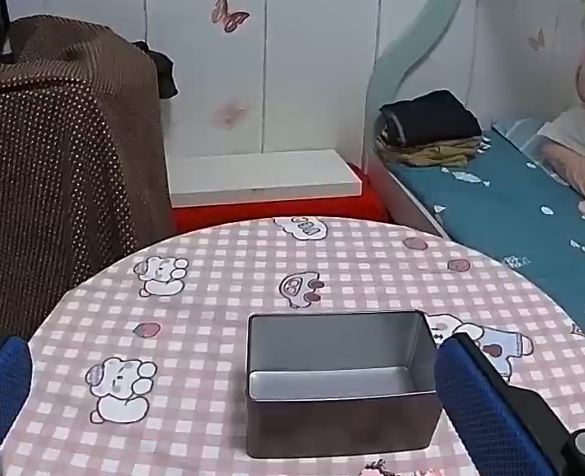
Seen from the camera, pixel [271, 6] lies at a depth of 152.7 centimeters.
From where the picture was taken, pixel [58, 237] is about 96.2 centimeters away.
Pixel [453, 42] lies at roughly 168.5 centimeters from the camera.
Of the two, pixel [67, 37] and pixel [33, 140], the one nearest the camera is pixel [33, 140].
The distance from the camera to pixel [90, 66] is 92.2 centimeters.
